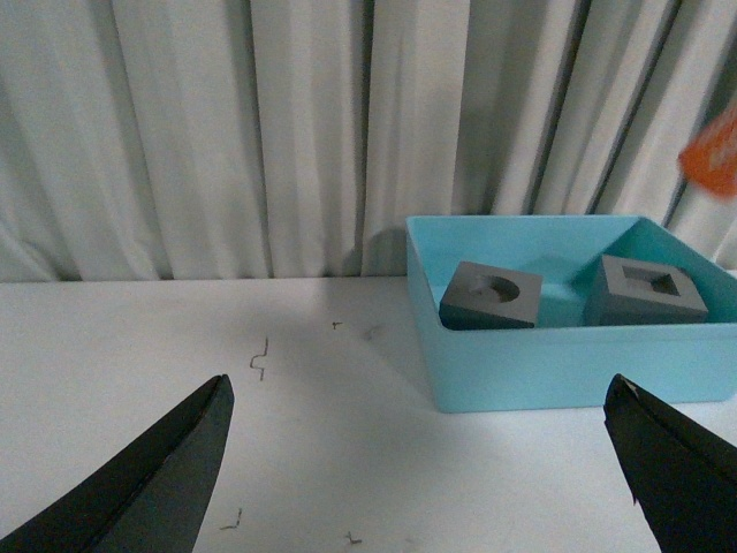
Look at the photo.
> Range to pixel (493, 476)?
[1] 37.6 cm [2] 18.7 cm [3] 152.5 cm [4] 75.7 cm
[1] 37.6 cm
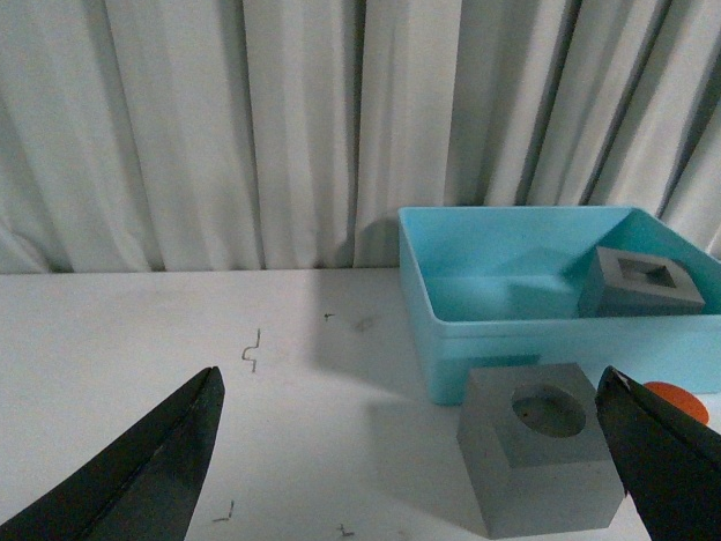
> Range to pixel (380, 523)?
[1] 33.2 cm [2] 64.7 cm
[1] 33.2 cm
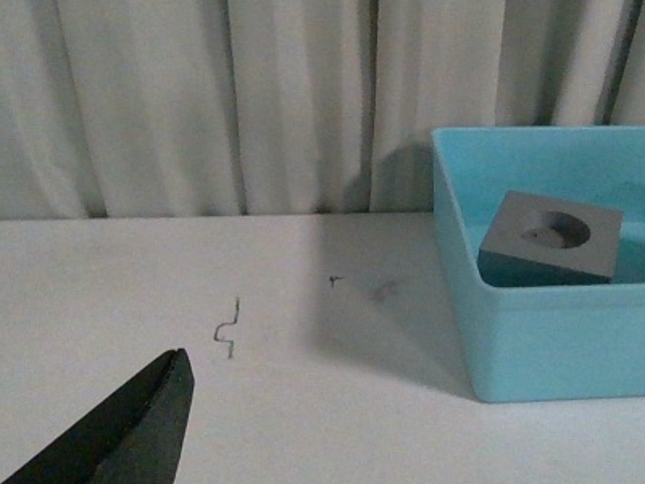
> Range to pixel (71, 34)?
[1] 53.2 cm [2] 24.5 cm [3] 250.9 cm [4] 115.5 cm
[1] 53.2 cm
